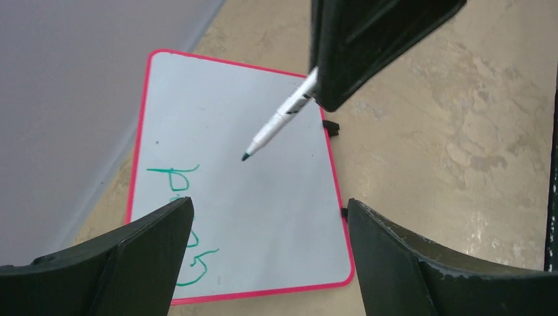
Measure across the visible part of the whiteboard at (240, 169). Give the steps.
True size ≈ 27.8 cm
Edge pixels: (131, 182), (331, 159)
Apparent size = √((331 - 131)² + (182 - 159)²) = 201 px
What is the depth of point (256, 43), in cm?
63.9
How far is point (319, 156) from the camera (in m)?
0.439
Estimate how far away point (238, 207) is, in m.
0.357
